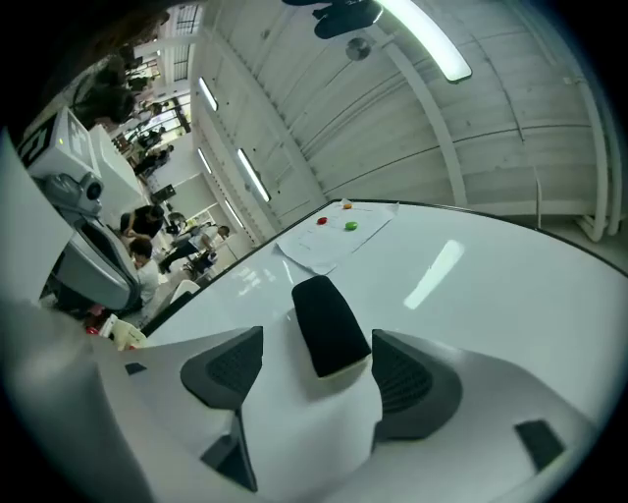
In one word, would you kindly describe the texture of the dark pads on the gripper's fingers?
Ridged
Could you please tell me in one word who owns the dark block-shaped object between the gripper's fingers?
Unknown
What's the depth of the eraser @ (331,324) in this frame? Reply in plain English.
I'd estimate 0.13 m.
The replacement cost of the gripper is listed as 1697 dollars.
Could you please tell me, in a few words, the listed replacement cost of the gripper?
1697 dollars
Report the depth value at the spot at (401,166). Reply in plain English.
It's about 1.21 m away.
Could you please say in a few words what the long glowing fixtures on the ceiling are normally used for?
Lighting the room
